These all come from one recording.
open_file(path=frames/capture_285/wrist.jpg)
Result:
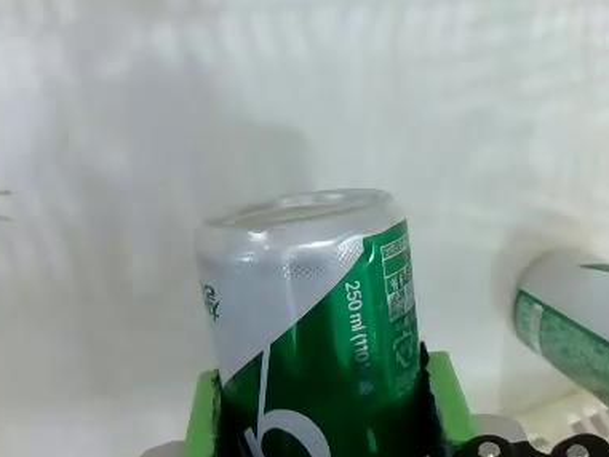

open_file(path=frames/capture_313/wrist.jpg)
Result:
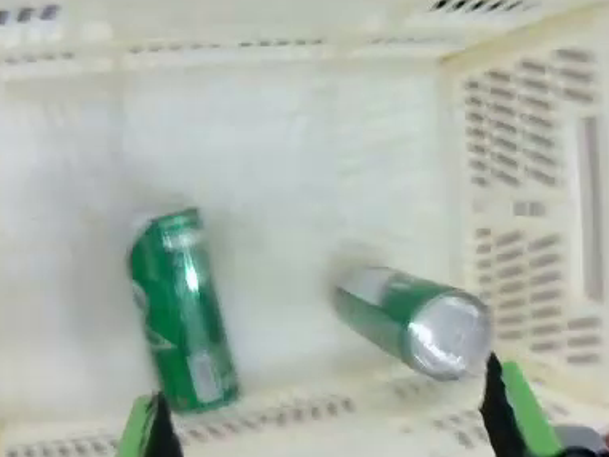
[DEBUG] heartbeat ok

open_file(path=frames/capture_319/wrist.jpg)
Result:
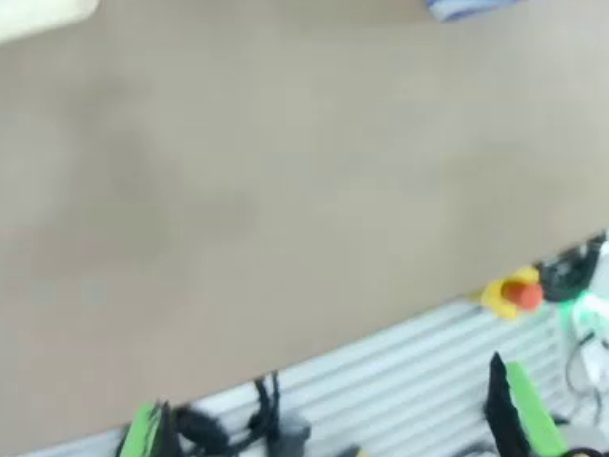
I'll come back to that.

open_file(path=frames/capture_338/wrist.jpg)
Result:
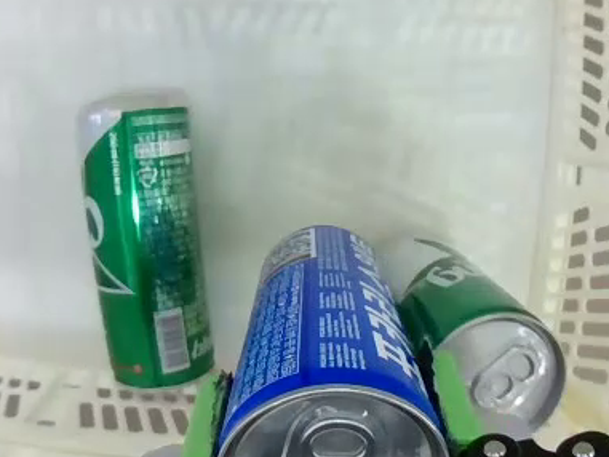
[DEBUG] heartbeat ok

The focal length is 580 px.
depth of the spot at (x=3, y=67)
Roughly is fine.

It's roughly 27 centimeters from the lens.

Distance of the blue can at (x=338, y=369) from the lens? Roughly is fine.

Roughly 11 centimeters.

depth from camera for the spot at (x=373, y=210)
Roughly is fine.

Somewhere near 30 centimeters.

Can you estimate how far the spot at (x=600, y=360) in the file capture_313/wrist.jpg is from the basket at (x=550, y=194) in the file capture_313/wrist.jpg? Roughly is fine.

About 11 centimeters, straight-line.

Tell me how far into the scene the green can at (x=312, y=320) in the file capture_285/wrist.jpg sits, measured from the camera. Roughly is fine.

I'd estimate 11 centimeters.

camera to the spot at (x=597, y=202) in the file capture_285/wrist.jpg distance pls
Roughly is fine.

Its depth is about 25 centimeters.

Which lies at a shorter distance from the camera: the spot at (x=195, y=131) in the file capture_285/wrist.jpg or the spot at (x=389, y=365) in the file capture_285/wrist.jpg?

The spot at (x=389, y=365) in the file capture_285/wrist.jpg, by the look of it.

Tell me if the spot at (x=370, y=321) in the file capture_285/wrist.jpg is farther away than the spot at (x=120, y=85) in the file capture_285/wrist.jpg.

no

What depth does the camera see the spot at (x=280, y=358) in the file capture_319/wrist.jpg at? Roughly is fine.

It's about 52 centimeters away.

